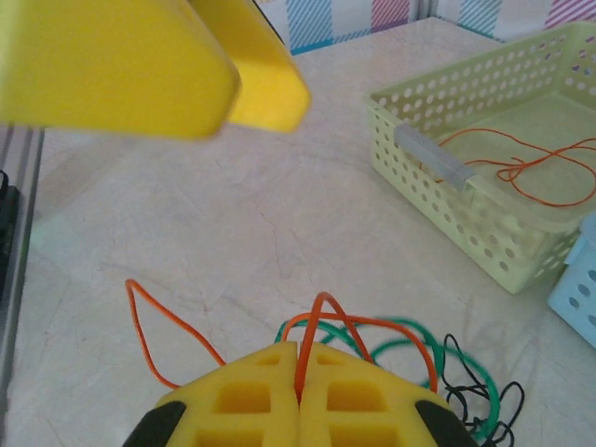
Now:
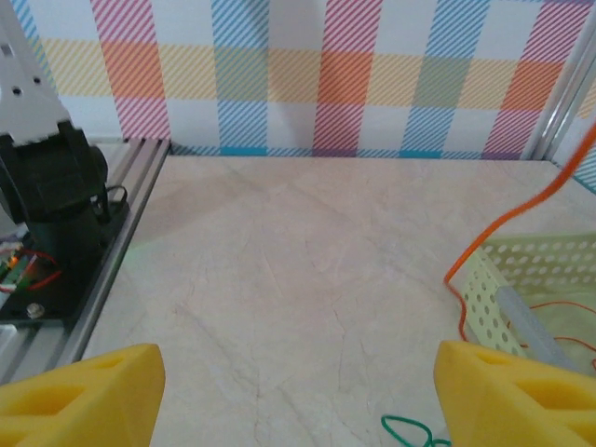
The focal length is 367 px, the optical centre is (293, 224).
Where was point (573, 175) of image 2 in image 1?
[456, 23]
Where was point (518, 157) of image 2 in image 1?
[405, 22]
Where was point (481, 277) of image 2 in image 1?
[382, 128]
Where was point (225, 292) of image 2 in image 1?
[147, 234]
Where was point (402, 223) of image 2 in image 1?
[307, 114]
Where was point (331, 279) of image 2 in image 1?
[249, 186]
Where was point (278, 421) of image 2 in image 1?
[231, 323]
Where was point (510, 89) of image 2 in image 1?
out of view
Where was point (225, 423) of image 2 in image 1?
[180, 344]
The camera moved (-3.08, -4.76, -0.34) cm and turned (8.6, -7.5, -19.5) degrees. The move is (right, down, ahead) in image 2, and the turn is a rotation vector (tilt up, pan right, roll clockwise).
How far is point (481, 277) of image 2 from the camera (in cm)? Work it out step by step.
In image 1: (382, 128)
Lens distortion: small
Corrected for the turn = (382, 128) rotated by (-8.6, 7.5, 19.5) degrees = (450, 225)
Disparity in y = 225 - 277 = -52 px
Pixels from centre = 225 - 224 = 1 px
Depth = (focal length · move down - pixels from centre · move ahead) / disparity = (367 · (-4.76) - 1 · (-0.34)) / (-52) = (-1746.92 - (-0.34)) / (-52) = -1746.58 / (-52) = 33.6 cm
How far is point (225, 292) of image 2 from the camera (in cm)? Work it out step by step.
In image 1: (147, 234)
Lens distortion: small
Corrected for the turn = (147, 234) rotated by (-8.6, 7.5, 19.5) degrees = (194, 247)
Disparity in y = 247 - 292 = -45 px
Pixels from centre = 247 - 224 = 23 px
Depth = (focal length · move down - pixels from centre · move ahead) / disparity = (367 · (-4.76) - 23 · (-0.34)) / (-45) = (-1746.92 - (-7.82)) / (-45) = -1739.1 / (-45) = 38.6 cm
